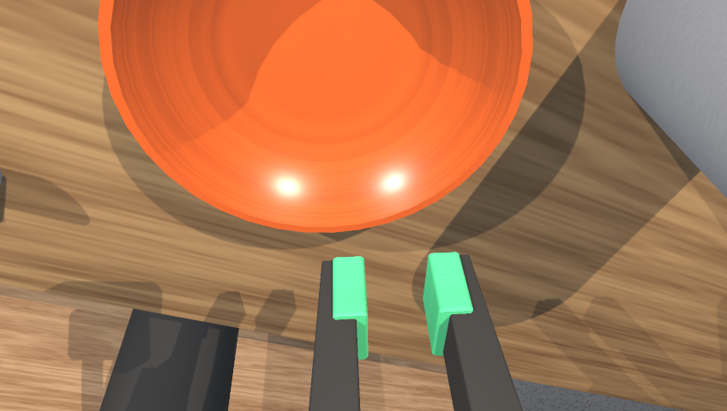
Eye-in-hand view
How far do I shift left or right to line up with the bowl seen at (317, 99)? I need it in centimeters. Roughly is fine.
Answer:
left 2 cm
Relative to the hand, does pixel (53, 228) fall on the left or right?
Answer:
left
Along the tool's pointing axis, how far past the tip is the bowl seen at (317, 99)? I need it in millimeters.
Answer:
about 75 mm
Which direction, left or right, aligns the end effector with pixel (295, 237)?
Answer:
left
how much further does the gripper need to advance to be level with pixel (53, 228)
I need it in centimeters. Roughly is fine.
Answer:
about 8 cm
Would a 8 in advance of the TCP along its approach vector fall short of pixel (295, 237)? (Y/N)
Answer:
N
